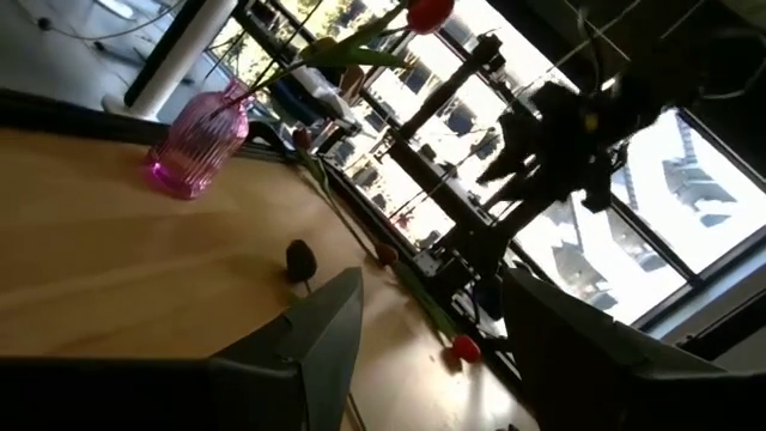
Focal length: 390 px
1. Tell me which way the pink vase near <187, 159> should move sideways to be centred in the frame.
Right
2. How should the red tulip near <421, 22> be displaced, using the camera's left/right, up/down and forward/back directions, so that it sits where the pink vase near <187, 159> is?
Left: 22.7 centimeters, down: 11.5 centimeters and forward: 4.0 centimeters
